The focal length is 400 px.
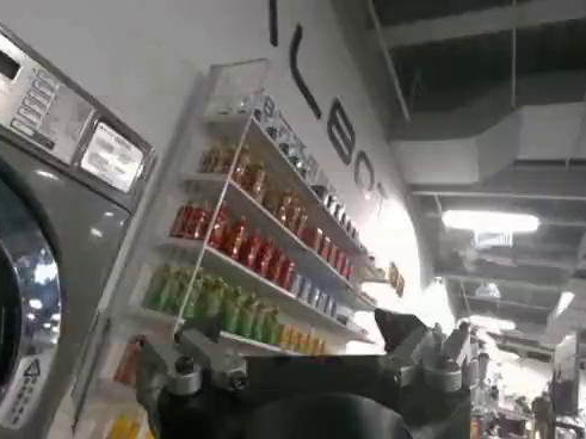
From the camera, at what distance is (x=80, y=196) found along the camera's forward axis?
0.638 metres

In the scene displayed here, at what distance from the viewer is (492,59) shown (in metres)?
4.537

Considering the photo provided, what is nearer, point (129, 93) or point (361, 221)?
point (129, 93)

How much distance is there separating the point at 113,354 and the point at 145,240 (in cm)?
51.3

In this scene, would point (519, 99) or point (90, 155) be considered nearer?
point (90, 155)

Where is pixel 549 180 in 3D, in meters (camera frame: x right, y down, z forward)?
(3.584, -0.541, 5.574)

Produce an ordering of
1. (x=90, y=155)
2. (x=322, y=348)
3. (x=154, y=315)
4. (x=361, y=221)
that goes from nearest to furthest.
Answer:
1. (x=90, y=155)
2. (x=154, y=315)
3. (x=322, y=348)
4. (x=361, y=221)

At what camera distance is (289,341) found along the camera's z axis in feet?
9.524

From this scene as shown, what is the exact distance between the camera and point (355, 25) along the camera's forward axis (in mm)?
4232

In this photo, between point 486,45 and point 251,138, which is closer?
point 251,138

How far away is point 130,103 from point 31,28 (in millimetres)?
465

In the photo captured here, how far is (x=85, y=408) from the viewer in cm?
155.2

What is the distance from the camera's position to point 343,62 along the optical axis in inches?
159.04

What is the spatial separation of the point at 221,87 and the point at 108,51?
2.035 ft

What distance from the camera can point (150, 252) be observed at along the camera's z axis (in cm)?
180.4

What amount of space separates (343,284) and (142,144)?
2642 mm

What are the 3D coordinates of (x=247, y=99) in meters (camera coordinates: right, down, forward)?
(-0.232, -0.608, 2.014)

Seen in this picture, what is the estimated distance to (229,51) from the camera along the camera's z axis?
240.5 centimetres

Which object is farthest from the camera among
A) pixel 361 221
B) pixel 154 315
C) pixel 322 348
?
pixel 361 221

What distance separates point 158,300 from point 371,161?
3.841 m

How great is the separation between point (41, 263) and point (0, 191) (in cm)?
12.1

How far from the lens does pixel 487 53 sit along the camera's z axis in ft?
14.644

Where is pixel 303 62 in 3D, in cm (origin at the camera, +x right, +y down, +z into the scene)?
(8.6, -129.5, 328.9)
